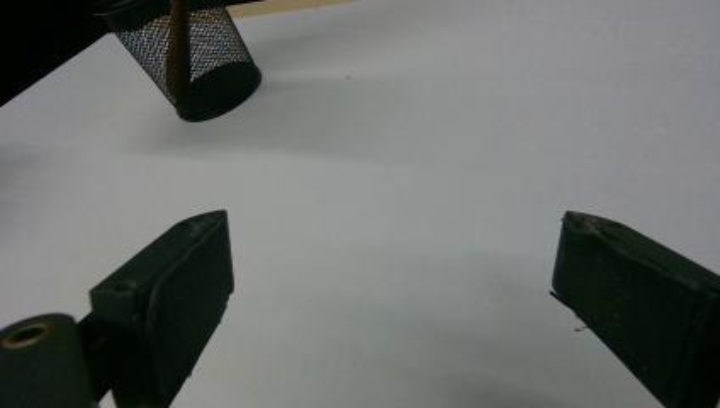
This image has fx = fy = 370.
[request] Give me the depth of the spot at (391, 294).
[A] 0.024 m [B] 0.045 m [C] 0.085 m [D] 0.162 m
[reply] [D]
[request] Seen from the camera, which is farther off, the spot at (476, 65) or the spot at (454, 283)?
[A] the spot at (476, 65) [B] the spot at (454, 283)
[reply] [A]
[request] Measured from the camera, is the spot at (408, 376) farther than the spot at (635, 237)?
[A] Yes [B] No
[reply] [A]
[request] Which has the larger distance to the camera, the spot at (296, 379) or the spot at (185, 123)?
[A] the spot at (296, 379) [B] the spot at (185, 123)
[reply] [B]
